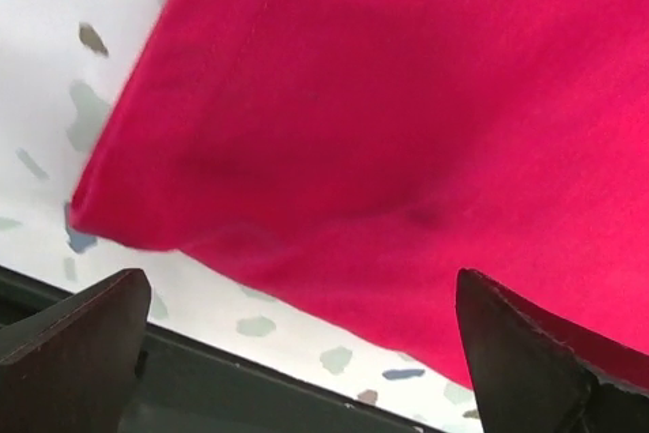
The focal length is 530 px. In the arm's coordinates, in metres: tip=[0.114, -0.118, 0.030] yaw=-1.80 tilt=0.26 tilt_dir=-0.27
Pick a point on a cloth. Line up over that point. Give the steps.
Cloth: at (442, 68)
Where the gripper would land: (301, 232)
Gap right in the image ≈ 0.038 m
Gap up in the image ≈ 0.054 m
Image right, in the arm's axes = (cos(yaw), sin(yaw)) = (cos(-1.80), sin(-1.80)) = (-0.227, -0.974)
Image up, in the arm's axes = (-sin(yaw), cos(yaw)) = (0.974, -0.227)
Move = gap right * image right + gap up * image up = 0.038 * (-0.227, -0.974) + 0.054 * (0.974, -0.227) = (0.044, -0.049) m
New position = tip + move = (0.114, -0.118) + (0.044, -0.049) = (0.158, -0.167) m
Distance to move = sqrt(0.044^2 + (-0.049)^2) = 0.066 m
Already lined up (within 0.02 m)? 0.066 >= 0.02, so no
